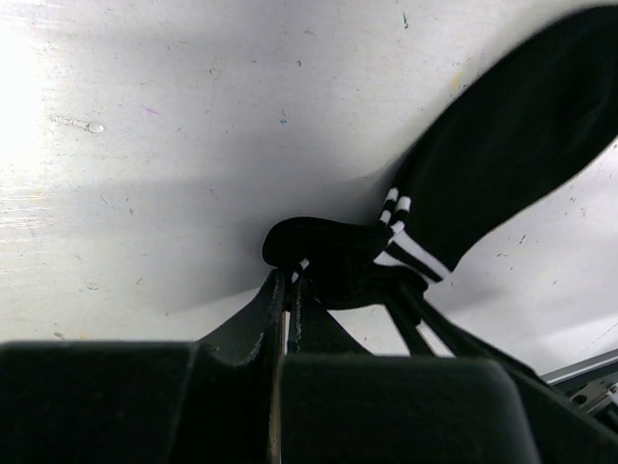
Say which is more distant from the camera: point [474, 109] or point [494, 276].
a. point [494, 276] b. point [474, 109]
a

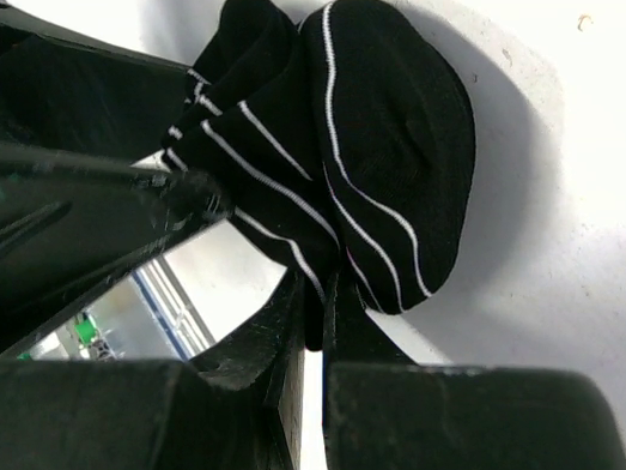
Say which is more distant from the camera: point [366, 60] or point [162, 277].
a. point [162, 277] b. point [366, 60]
a

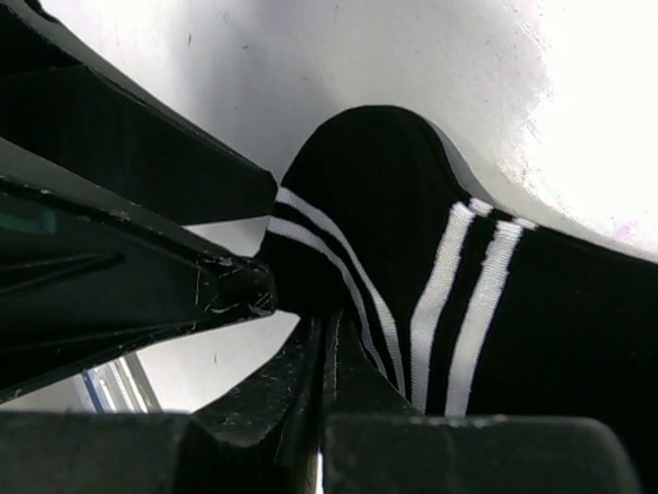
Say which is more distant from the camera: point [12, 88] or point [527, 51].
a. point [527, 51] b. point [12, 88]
b

